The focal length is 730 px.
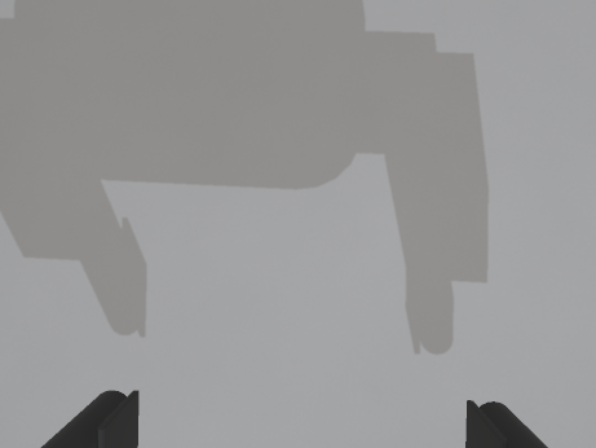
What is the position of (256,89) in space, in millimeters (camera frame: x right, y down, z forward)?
(-12, -37, 202)

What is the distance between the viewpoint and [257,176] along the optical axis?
201 mm

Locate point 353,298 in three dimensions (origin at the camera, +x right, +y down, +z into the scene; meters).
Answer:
(0.015, 0.020, 0.198)

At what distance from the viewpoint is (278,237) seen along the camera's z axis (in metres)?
0.200

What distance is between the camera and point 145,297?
7.95 inches

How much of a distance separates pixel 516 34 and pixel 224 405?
0.129 metres

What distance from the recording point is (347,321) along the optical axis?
0.650ft

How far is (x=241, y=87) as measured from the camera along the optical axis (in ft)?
0.665

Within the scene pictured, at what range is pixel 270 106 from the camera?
0.202m

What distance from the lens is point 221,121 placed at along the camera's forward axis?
20.3cm

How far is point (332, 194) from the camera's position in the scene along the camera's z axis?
0.655 feet

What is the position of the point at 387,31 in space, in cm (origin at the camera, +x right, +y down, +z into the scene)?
(2.5, -5.3, 20.1)

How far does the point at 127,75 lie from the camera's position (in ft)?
0.672
